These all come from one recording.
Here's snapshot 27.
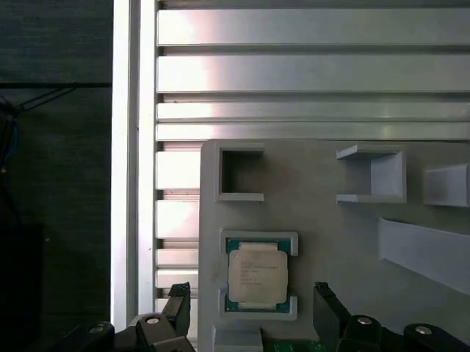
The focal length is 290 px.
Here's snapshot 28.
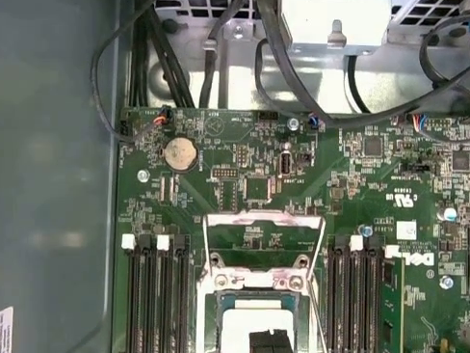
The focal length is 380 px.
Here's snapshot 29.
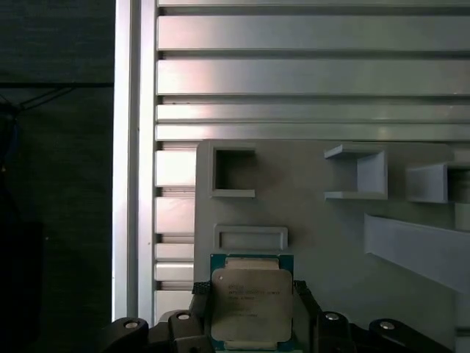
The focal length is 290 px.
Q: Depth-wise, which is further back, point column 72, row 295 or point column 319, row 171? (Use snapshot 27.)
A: point column 72, row 295
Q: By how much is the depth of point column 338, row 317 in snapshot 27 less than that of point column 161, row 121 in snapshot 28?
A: 11.8 cm
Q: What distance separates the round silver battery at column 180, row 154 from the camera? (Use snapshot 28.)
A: 23.9 cm
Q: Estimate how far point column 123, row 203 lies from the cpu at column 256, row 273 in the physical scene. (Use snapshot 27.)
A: 12.1 cm
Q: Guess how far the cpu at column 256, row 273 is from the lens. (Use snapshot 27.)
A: 21.2 cm
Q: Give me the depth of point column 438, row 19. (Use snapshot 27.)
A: 23.9 cm
